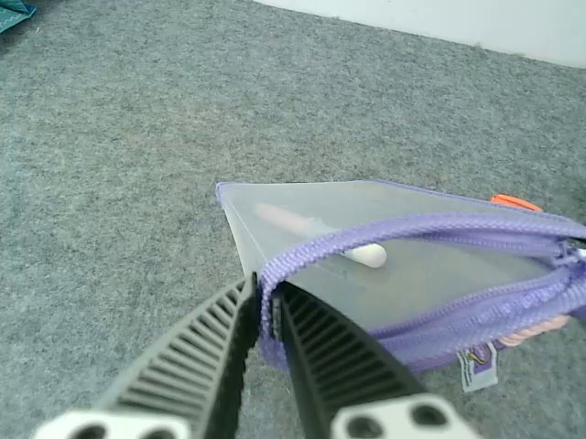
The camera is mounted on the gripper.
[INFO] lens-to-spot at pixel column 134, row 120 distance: 0.349 m
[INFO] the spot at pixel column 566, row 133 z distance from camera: 0.416 m
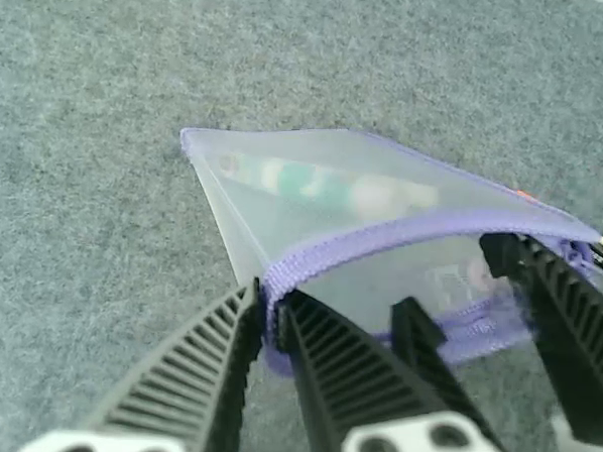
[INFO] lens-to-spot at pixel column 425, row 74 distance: 0.361 m
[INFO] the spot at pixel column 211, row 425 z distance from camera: 0.081 m
